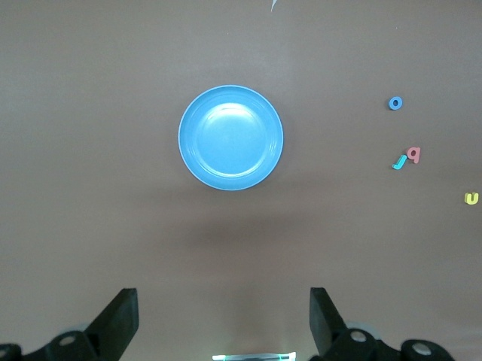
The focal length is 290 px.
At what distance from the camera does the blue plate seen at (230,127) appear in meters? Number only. 0.56
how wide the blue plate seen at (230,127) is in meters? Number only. 0.20
